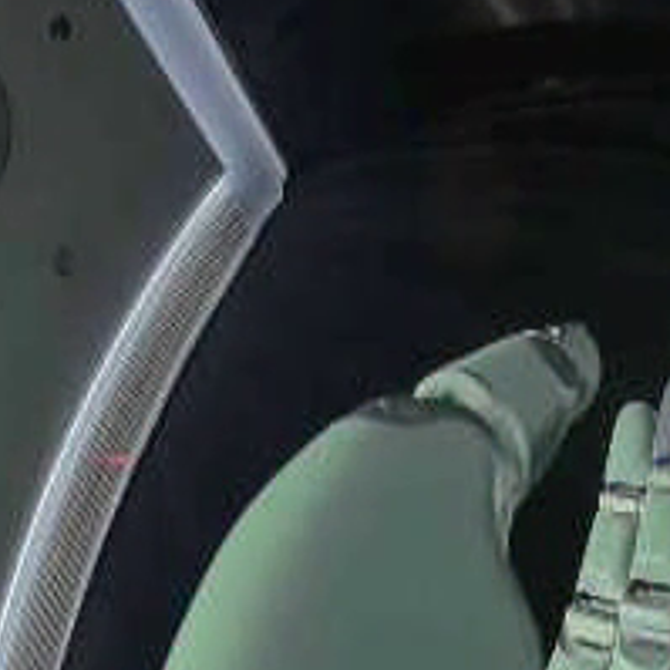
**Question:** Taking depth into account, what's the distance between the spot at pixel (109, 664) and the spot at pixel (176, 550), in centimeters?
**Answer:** That's roughly 35.9 centimeters.

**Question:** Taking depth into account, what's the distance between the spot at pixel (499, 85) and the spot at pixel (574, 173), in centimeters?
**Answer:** That's roughly 42.2 centimeters.

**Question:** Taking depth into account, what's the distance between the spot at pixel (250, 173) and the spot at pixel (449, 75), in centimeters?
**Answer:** That's roughly 75.2 centimeters.

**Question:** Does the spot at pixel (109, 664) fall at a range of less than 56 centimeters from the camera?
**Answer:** Nope.

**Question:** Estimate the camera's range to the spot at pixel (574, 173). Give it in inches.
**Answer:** Somewhere near 34.8 inches.

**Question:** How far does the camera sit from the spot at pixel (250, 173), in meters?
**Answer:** It's roughly 1.695 meters from the lens.

